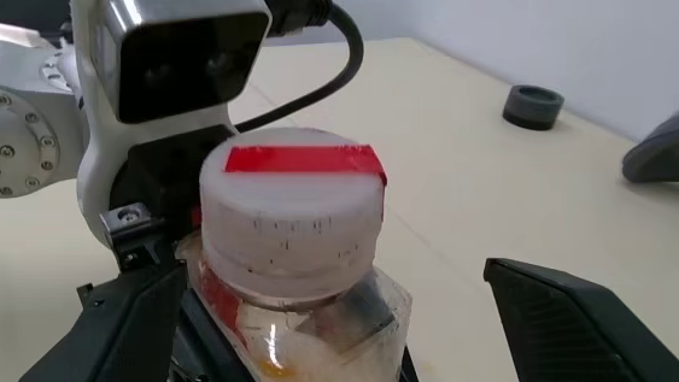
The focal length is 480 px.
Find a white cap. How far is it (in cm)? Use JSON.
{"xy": [291, 236], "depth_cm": 9.4}
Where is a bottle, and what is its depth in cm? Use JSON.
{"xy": [284, 272], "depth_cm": 9.9}
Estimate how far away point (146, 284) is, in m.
0.082
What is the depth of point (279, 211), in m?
0.094
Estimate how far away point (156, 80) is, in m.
0.125
